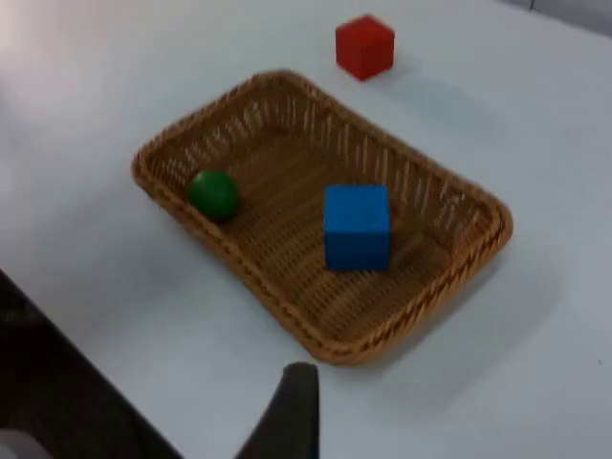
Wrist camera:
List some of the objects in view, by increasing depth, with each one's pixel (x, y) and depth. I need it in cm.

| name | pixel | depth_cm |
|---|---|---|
| blue cube | [357, 218] | 44.1 |
| green ball | [214, 193] | 49.4 |
| brown wicker basket | [282, 139] | 58.7 |
| red cube | [364, 45] | 63.3 |

